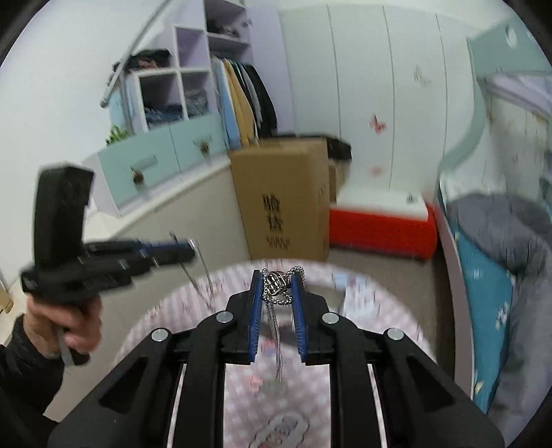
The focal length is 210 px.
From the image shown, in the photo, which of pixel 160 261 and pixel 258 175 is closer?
pixel 160 261

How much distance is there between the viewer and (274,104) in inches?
54.55

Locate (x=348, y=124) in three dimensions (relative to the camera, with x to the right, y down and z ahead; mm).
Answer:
(517, -711, 1329)

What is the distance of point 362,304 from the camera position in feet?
1.13

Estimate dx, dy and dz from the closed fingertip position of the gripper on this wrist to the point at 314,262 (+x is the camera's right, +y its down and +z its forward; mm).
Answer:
(225, 179, 1078)

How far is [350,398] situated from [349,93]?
5.165 ft

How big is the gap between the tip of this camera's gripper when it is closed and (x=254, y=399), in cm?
23.9

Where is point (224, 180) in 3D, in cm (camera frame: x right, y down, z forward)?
(-26.6, -23.3, 109.2)

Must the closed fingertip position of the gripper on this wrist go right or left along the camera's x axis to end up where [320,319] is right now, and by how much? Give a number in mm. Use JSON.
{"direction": "right", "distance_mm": 18}

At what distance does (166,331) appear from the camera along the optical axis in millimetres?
68

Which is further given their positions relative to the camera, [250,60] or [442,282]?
[250,60]

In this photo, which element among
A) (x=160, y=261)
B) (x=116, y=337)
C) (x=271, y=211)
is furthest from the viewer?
(x=271, y=211)

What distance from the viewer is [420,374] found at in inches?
1.82

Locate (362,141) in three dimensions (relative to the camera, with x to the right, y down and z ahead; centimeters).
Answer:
(62.3, -59.4, 134.9)

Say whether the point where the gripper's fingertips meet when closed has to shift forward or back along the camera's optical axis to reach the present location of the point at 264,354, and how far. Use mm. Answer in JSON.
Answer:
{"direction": "forward", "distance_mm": 168}

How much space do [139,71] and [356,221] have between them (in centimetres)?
148.3

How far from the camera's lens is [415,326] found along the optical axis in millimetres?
278

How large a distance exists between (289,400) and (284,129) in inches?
61.77

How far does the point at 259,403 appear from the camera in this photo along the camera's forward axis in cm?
22.4

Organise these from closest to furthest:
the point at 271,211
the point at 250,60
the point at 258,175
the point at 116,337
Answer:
1. the point at 116,337
2. the point at 258,175
3. the point at 271,211
4. the point at 250,60

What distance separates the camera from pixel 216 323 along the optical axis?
76 millimetres

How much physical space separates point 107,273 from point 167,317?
327 millimetres

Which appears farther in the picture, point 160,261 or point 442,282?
point 442,282

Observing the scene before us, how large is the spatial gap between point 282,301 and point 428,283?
1.43m

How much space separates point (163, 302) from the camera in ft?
1.33

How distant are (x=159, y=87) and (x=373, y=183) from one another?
1.56 metres

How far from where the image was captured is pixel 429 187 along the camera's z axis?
1260 mm
